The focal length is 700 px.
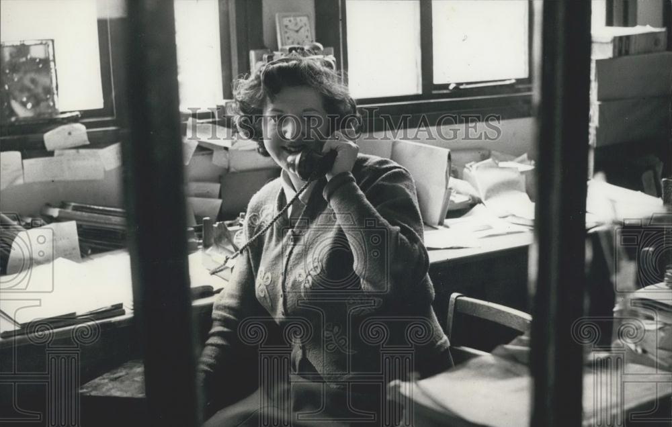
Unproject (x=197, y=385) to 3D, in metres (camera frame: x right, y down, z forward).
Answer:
(-0.10, 0.12, 0.49)

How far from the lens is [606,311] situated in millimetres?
2584

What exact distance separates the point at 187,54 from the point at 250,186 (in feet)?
1.69

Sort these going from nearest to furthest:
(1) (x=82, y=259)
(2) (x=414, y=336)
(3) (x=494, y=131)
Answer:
(2) (x=414, y=336)
(1) (x=82, y=259)
(3) (x=494, y=131)

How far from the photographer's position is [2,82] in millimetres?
2123

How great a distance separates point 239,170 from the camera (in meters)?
2.53

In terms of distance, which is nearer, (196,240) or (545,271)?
(545,271)

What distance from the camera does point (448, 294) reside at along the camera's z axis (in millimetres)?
2066

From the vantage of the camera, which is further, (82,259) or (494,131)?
(494,131)

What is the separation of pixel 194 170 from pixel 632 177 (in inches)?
69.6

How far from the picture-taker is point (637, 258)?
95.0 inches

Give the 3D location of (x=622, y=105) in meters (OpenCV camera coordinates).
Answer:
(1.13, -0.43, 2.77)

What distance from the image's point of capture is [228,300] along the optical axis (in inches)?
69.9

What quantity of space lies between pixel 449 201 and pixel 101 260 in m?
1.21

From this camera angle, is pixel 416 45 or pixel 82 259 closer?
pixel 82 259

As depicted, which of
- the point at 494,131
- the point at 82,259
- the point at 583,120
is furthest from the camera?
the point at 494,131

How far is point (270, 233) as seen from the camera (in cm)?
181

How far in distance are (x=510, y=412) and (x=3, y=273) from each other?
1.36 meters

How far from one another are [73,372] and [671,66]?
246cm

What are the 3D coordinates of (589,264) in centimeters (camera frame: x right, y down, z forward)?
(89, 18, 246)

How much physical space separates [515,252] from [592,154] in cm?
89

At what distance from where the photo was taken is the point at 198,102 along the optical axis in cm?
251

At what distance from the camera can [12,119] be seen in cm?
218
